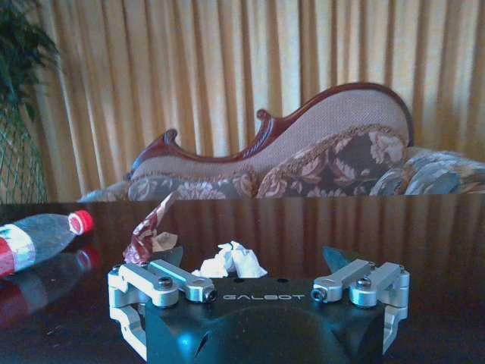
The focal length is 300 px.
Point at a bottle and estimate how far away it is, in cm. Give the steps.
Pixel: (34, 240)
Edges: (34, 215), (50, 258)
Apparent span = √((50 − 34)² + (258 − 215)²) = 46 px
Physical span ≈ 5.9 cm
Depth = focal length × physical span ÷ apparent span = 300 × 5.9 ÷ 46 = 38.5 cm
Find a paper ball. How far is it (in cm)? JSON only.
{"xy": [231, 260], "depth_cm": 31.4}
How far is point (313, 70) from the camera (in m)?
2.106
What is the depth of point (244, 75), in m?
2.156
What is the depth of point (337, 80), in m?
2.115
